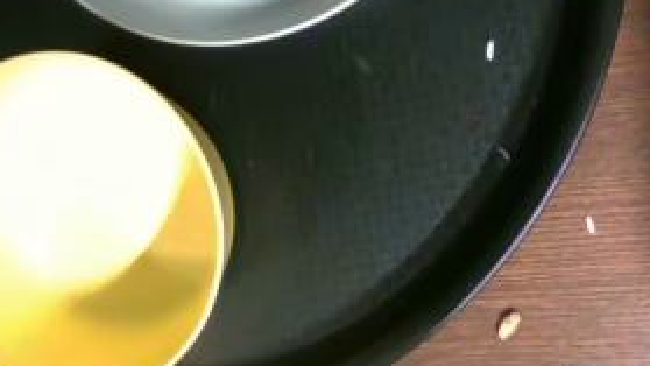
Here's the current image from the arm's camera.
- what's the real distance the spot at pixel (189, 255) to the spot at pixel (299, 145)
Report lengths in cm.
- Estimated: 6 cm.
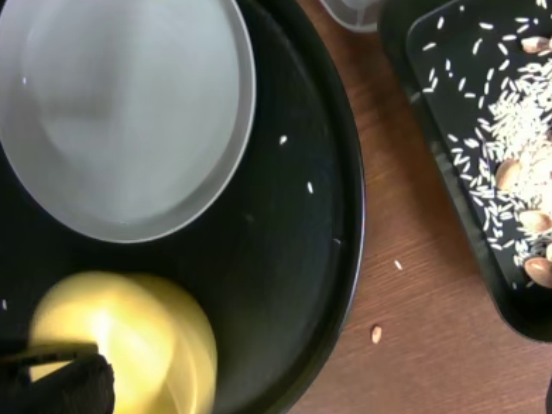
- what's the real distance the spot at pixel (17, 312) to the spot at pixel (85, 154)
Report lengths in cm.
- Estimated: 14 cm.
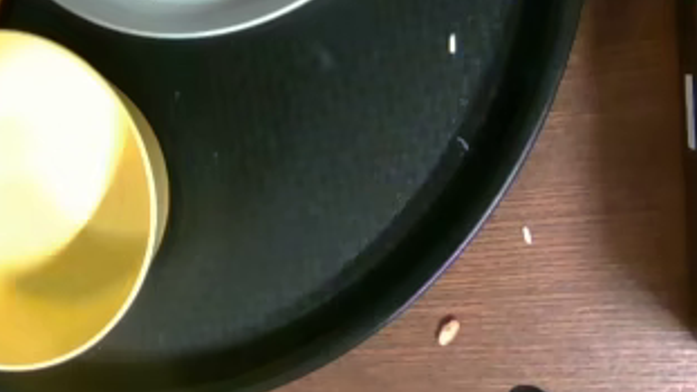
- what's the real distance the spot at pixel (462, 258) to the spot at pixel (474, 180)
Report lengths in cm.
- Estimated: 3 cm.
